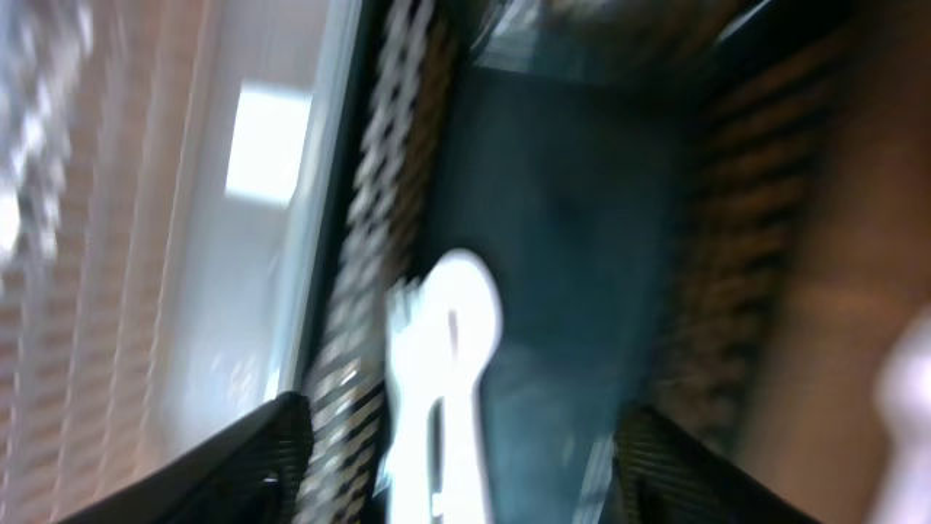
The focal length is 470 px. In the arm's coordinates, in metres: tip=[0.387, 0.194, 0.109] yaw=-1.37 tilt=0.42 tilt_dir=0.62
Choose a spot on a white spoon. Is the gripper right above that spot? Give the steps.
White spoon: pixel (460, 291)
Spot straight below the gripper: (510, 325)
Gap right in the picture ≈ -0.023 m
Gap up in the picture ≈ 0.014 m
Picture right, in the arm's axes = (cos(yaw), sin(yaw)) = (cos(-1.37), sin(-1.37)) = (0.199, -0.980)
Picture up, in the arm's axes = (-sin(yaw), cos(yaw)) = (0.980, 0.199)
Move = gap right × picture right + gap up × picture up = -0.023 × (0.199, -0.980) + 0.014 × (0.980, 0.199) = (0.009, 0.025) m
Goal = tip + move = (0.387, 0.194) + (0.009, 0.025) = (0.396, 0.219) m
Length of the move = √(0.009² + 0.025²) = 0.027 m
Lined up (within 0.02 m)? 0.027 ≥ 0.02, so no
